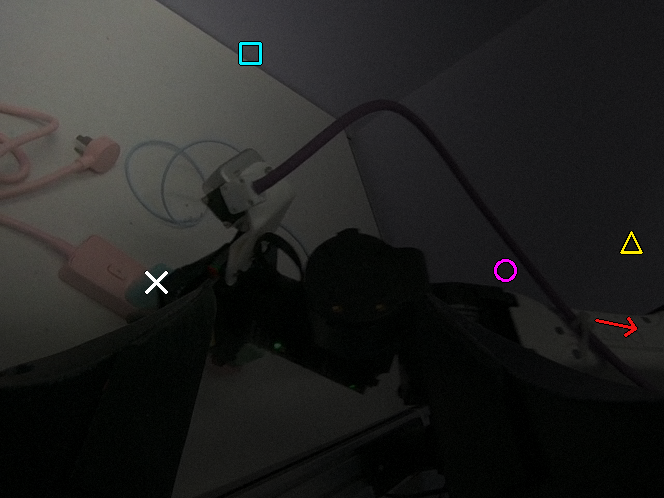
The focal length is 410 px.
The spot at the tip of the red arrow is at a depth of 0.311 metres.
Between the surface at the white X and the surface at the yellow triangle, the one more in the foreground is the surface at the white X.
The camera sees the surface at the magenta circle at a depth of 0.849 metres.
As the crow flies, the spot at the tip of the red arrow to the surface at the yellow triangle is 0.521 metres.
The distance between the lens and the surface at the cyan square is 0.784 metres.
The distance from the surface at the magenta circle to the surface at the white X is 0.716 metres.
